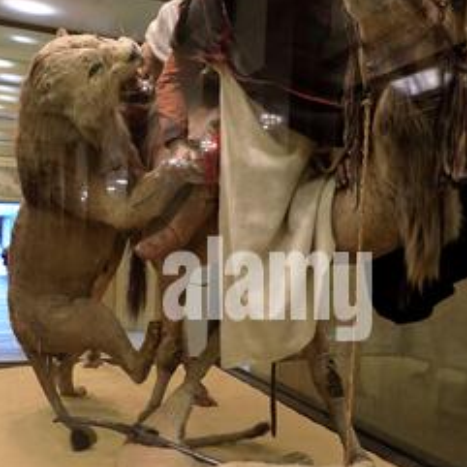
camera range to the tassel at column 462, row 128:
3.1 m.
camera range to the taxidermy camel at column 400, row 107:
3.0 m.
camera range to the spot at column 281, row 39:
3.3 m.
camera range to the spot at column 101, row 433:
4.2 m.
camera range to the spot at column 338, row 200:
3.3 m.
